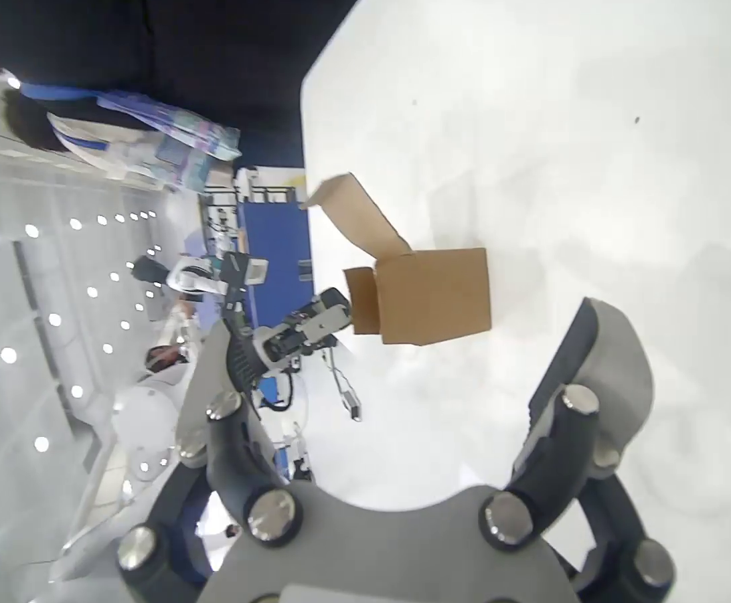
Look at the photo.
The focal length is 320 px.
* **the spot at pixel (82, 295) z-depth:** 477.2 cm
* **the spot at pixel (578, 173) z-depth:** 20.2 cm
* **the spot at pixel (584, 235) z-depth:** 20.5 cm
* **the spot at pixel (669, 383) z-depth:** 16.9 cm
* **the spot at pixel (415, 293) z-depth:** 26.4 cm
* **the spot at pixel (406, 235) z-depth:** 41.6 cm
